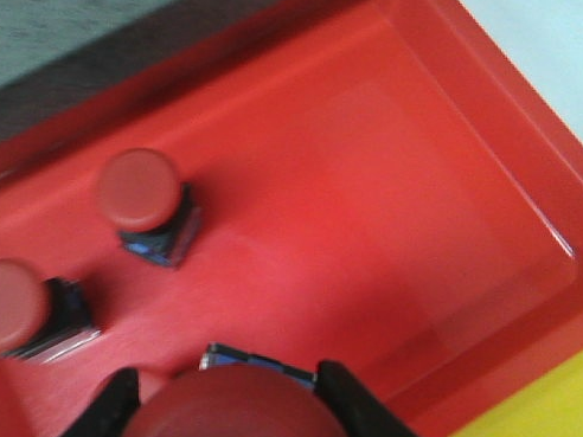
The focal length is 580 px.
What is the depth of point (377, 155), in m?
0.328
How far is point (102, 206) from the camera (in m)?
0.253
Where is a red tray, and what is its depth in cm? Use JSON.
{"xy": [407, 226], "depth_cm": 31.4}
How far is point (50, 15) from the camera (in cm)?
26.3
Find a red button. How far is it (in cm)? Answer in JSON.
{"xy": [140, 187], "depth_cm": 25.3}
